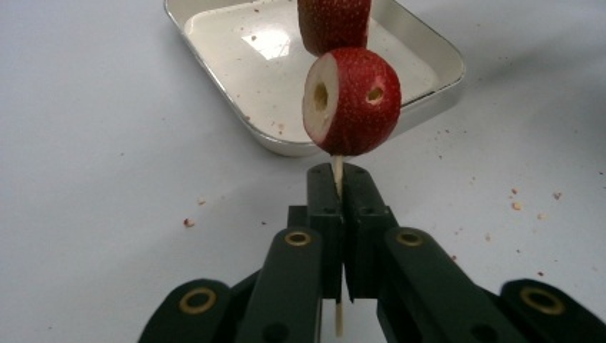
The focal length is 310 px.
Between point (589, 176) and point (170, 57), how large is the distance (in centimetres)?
25.5

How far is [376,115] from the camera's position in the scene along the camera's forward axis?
77mm

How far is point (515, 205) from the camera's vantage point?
0.16m

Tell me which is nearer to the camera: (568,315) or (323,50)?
(568,315)

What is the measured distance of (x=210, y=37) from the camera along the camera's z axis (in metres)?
0.20

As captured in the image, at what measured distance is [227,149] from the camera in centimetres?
15.4

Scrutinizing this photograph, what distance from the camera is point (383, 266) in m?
0.07

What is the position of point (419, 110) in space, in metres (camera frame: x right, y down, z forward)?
(0.071, -0.037, 0.190)

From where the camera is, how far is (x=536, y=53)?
24.7cm

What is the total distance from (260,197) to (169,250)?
4.3 centimetres

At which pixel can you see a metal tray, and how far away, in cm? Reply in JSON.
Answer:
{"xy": [429, 67], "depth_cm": 21.1}

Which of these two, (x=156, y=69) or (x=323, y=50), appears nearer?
(x=323, y=50)

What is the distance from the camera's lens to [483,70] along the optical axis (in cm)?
22.4

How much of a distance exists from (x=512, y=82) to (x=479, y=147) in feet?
0.27

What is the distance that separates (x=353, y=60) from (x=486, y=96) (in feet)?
0.57

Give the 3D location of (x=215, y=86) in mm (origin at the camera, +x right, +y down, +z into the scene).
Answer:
(-50, -49, 177)

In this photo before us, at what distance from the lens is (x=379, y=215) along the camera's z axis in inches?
2.91

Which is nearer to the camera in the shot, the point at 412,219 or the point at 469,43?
the point at 412,219

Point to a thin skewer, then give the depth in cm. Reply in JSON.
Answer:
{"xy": [338, 175], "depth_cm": 9.2}
